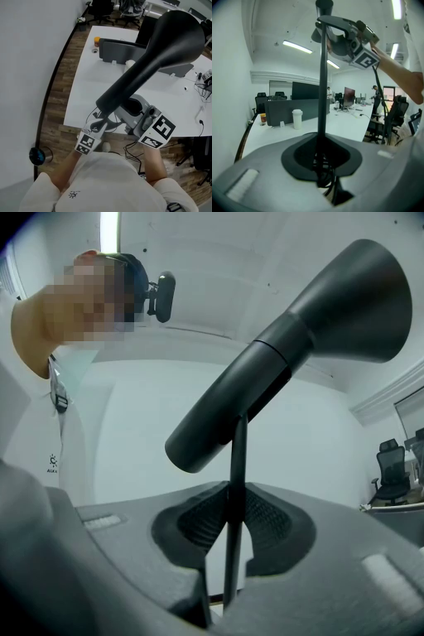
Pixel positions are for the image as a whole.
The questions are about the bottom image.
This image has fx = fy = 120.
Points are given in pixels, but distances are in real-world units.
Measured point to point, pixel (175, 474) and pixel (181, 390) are 78 cm apart.
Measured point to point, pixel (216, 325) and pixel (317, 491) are 295 cm apart.
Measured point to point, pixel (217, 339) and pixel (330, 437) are 241 cm apart.
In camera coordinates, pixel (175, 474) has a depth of 94 cm.
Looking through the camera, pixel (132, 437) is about 98 cm away.
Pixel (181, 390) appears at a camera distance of 123 cm.
